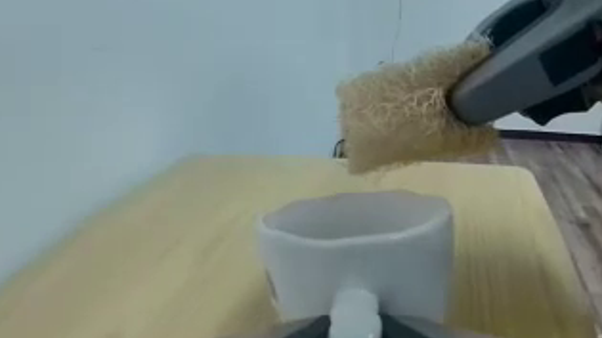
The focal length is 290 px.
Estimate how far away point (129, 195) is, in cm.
40.7
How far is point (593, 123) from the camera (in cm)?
192.8
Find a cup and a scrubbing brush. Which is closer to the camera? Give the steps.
Cup: at (346, 258), depth ≈ 11.5 cm
Scrubbing brush: at (398, 119), depth ≈ 13.5 cm
Compare the depths: 11.5 < 13.5
Closer to the camera: cup
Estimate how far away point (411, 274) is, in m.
0.12
